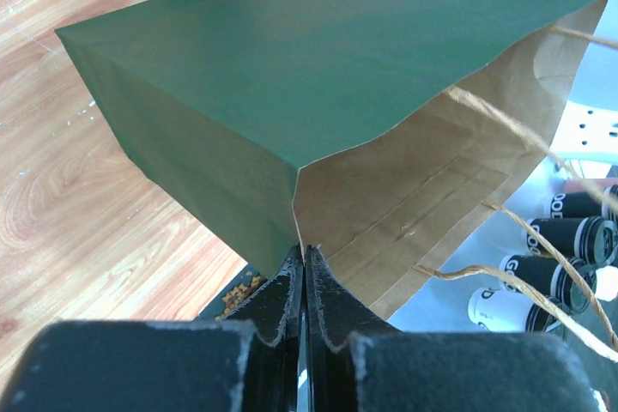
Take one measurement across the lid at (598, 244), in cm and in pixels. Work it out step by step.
Real span ≈ 7.5 cm
Endpoints: (593, 264), (606, 220)
Span in pixels = √((606 - 593)² + (264 - 220)²) = 46 px
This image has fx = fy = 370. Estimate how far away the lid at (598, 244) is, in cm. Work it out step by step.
Distance from the camera = focal length × real span / span in pixels = 370 × 7.5 / 46 = 60.3 cm
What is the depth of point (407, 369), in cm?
3.2
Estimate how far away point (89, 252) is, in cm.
32.5
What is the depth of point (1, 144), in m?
0.287
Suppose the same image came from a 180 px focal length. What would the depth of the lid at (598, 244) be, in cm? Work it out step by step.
Distance from the camera = focal length × real span / span in pixels = 180 × 7.5 / 46 = 29.3 cm
